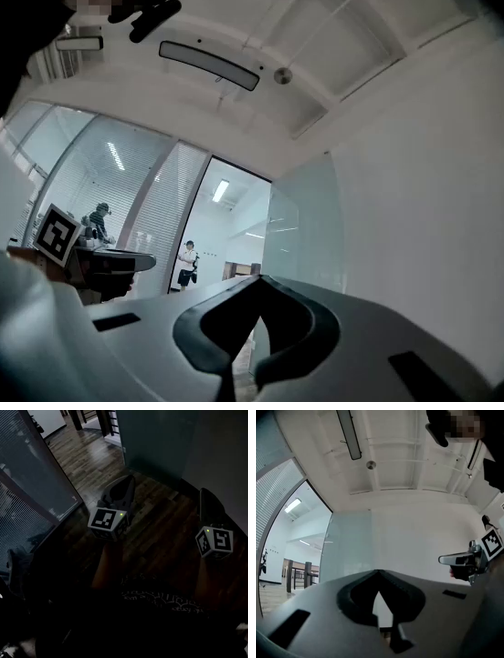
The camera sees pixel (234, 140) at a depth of 6ft.
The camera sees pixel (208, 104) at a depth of 6ft.
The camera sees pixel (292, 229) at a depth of 4ft.
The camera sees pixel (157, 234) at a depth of 4ft.
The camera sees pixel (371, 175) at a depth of 3ft.
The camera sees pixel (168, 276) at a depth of 3ft.
